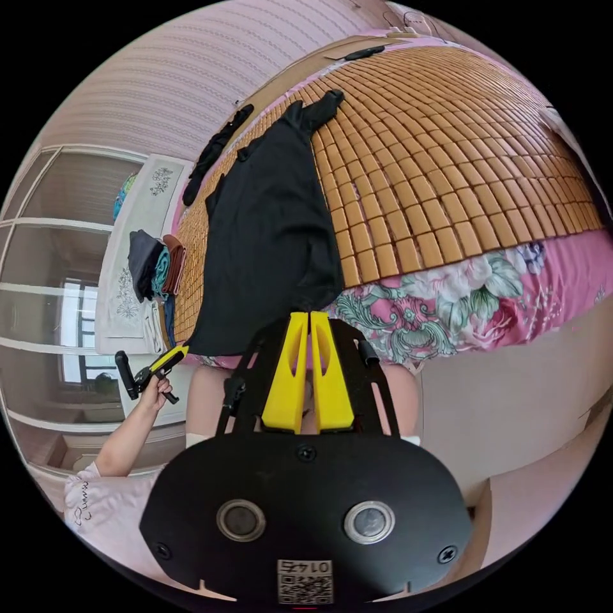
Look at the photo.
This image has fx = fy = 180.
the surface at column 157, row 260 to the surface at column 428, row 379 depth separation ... 9 cm
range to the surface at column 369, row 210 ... 20 cm
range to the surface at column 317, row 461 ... 4 cm
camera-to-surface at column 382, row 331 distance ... 19 cm
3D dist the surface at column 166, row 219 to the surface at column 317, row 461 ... 182 cm
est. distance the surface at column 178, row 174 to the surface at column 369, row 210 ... 211 cm
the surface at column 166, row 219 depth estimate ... 114 cm
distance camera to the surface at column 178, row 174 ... 120 cm
